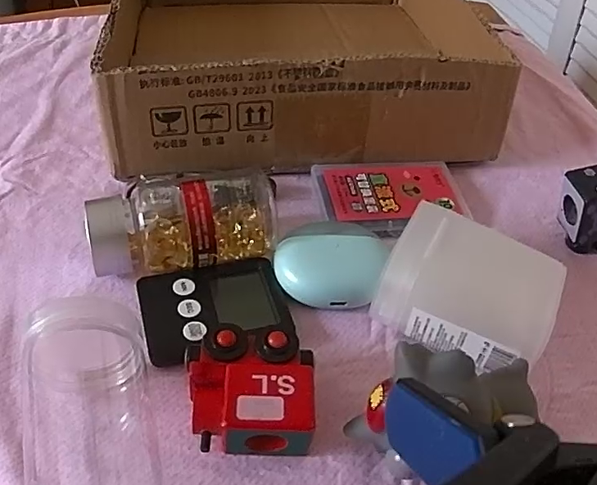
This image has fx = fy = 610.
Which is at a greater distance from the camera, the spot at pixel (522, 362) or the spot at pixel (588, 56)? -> the spot at pixel (588, 56)
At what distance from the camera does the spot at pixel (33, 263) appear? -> 30.9 cm
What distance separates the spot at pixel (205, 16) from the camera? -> 50.3 cm
